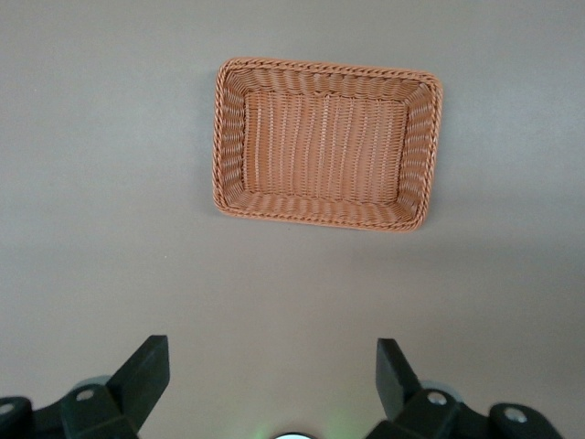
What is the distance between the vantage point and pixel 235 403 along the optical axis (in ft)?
2.329

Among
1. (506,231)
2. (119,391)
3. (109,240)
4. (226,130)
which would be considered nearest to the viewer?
(119,391)

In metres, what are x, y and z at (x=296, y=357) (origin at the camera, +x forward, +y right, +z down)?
(0.684, 0.002, 0.259)

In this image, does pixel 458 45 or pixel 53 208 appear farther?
pixel 53 208

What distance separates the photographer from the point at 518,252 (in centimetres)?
62.3

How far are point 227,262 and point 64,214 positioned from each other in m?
0.319

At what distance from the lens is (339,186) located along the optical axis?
0.617 metres

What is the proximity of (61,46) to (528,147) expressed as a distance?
2.669 feet

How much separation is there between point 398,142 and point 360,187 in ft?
0.321

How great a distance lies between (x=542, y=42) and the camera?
561mm

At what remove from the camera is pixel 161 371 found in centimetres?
14.5

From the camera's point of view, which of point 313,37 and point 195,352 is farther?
point 195,352

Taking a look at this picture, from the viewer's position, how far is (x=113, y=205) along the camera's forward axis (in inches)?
25.56

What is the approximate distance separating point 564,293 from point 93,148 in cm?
88.6

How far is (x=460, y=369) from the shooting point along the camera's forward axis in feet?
2.196

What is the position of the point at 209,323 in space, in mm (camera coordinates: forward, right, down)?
(682, -165, 192)

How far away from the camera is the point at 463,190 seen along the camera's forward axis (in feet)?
2.001

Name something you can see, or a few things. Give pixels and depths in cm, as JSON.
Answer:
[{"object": "empty brown wicker basket", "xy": [231, 137], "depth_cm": 58.5}]
